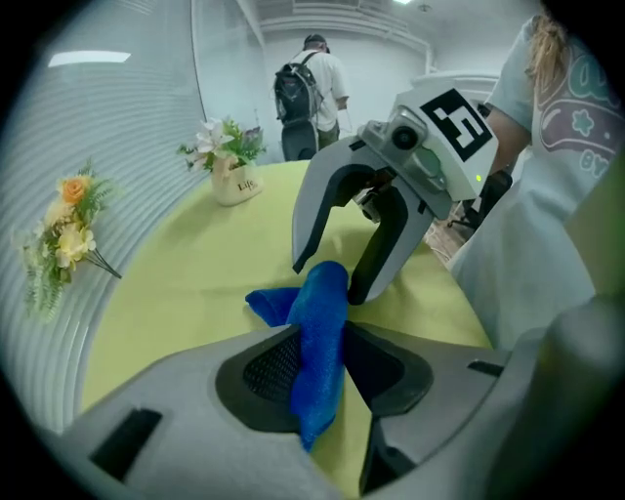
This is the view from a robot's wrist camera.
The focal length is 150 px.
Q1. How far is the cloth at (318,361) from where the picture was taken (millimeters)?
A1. ~87 mm.

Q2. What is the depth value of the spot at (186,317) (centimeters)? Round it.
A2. ~13 cm.

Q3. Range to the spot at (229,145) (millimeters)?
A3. ~222 mm.

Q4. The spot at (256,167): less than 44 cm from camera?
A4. Yes.

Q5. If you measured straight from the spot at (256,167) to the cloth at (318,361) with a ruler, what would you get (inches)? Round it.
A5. ~16 in.

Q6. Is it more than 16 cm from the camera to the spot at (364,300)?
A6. No.

